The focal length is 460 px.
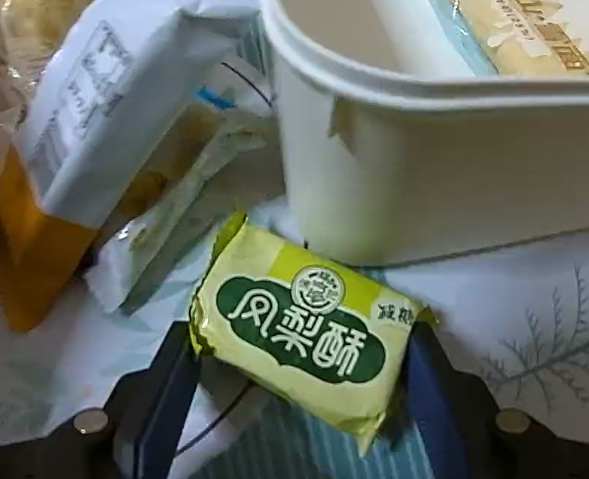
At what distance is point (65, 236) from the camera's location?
0.392 feet

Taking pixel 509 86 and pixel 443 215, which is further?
pixel 443 215

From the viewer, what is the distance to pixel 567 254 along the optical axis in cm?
14.6

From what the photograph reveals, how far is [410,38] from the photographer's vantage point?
7.51 inches

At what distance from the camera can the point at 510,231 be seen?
0.124 m

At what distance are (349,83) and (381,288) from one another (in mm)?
70

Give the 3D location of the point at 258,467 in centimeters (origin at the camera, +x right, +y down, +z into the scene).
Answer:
(-1.0, 6.3, 11.7)

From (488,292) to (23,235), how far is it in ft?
0.471

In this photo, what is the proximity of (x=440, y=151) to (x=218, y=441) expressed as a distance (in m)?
0.096

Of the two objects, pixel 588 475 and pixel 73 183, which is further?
pixel 73 183

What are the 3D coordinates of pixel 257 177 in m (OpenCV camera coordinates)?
(-0.013, -0.021, 0.157)

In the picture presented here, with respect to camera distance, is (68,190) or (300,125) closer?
(300,125)

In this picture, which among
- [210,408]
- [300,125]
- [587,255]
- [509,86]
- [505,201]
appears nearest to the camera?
[509,86]

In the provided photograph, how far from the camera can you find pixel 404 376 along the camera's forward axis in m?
0.115

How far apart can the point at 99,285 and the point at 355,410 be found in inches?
3.25

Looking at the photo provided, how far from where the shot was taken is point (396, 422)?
12.3 centimetres

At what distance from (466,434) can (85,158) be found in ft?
0.338

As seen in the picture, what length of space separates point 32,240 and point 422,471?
12.8 centimetres

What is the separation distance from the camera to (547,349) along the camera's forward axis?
0.132 m

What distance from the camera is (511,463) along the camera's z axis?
0.067 m

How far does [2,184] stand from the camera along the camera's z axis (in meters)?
0.121

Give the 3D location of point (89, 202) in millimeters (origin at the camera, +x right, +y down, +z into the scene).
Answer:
(-55, -9, 114)

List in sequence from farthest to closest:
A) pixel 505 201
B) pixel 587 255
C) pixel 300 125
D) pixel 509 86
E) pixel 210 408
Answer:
pixel 587 255, pixel 210 408, pixel 505 201, pixel 300 125, pixel 509 86
